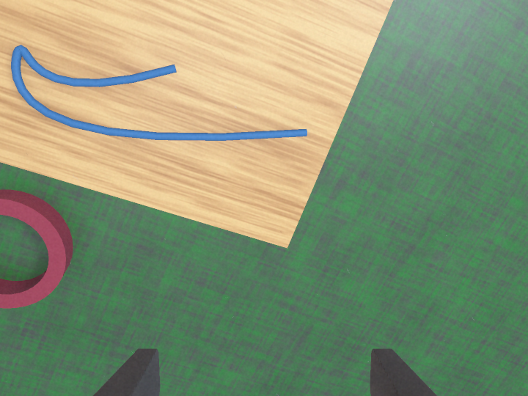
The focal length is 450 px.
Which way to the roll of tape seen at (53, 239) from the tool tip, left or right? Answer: left
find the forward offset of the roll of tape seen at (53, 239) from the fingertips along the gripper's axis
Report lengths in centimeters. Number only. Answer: 26
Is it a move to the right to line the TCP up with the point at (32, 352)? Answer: nope
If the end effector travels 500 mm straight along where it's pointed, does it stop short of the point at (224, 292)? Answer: nope
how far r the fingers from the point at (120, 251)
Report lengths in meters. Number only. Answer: 0.33
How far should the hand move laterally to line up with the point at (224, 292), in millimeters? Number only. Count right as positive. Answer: -40
